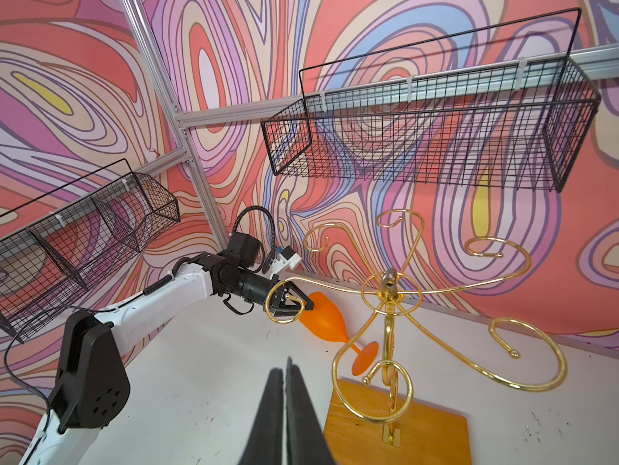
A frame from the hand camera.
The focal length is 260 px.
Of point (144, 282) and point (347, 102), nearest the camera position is point (347, 102).
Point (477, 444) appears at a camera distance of forty-four centimetres.
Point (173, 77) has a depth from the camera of sixty-seven centimetres.
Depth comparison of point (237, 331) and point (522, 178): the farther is point (237, 331).
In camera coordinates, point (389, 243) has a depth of sixty-six centimetres.
